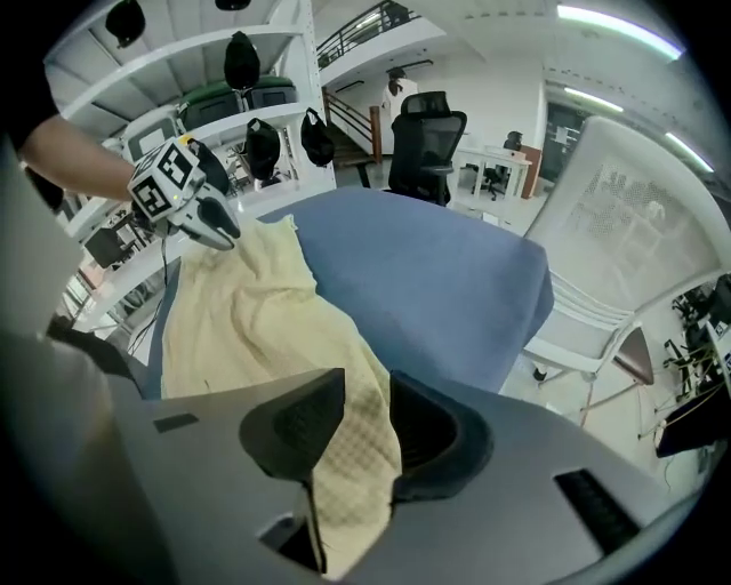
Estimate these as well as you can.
Query: Please determine how far apart the pants at pixel (251, 333) and the spot at pixel (306, 367) are.
Result: Measured in 3D, the distance from the pants at pixel (251, 333) to the spot at pixel (306, 367) is 0.078 metres.
Query: Next, the distance between the spot at pixel (412, 166) and the spot at pixel (407, 162).
Result: Taking depth into account, the spot at pixel (412, 166) and the spot at pixel (407, 162) are 0.054 metres apart.
Query: Check whether the distance from the camera to the pants at pixel (251, 333) exceeds 0.24 metres. (Y/N)
Result: N
Query: Distance, the spot at pixel (500, 350) to the spot at pixel (208, 245)?
Result: Going straight from the spot at pixel (500, 350) to the spot at pixel (208, 245) covers 0.415 metres.
